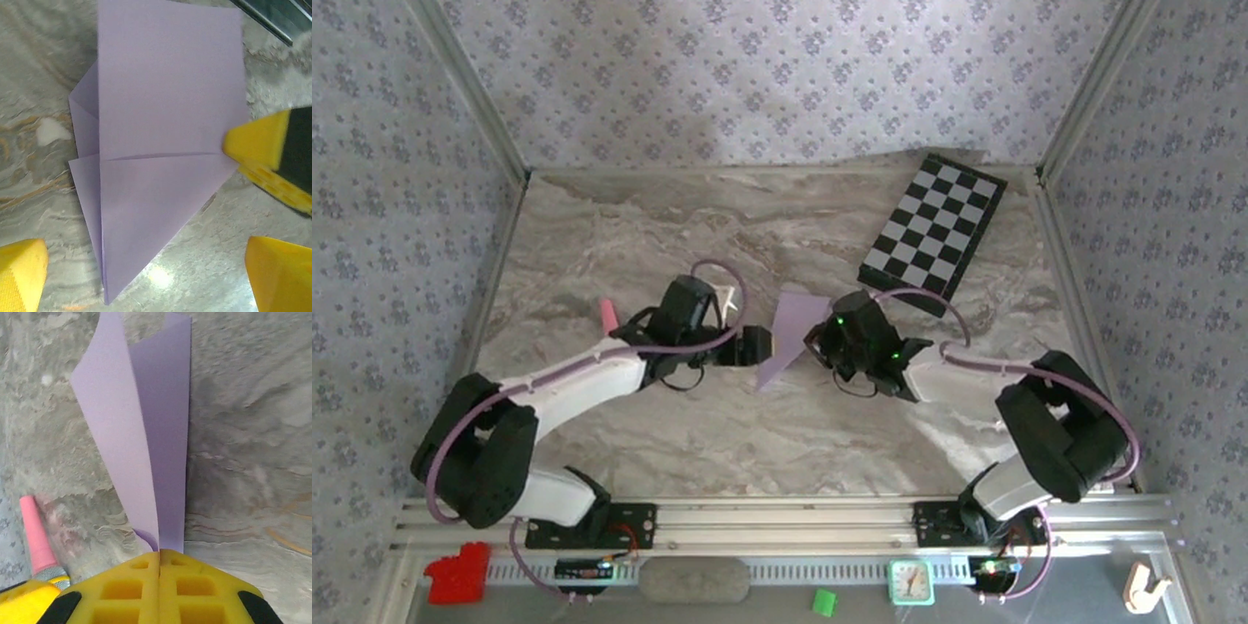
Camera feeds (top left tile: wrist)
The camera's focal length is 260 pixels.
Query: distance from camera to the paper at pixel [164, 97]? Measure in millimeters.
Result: Roughly 148 mm
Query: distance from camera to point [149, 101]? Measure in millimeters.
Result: Roughly 143 mm
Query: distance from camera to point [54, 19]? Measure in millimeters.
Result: Roughly 171 mm
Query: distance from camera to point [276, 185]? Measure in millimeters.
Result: Roughly 150 mm
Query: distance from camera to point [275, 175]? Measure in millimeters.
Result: Roughly 138 mm
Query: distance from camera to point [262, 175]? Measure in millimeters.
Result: Roughly 151 mm
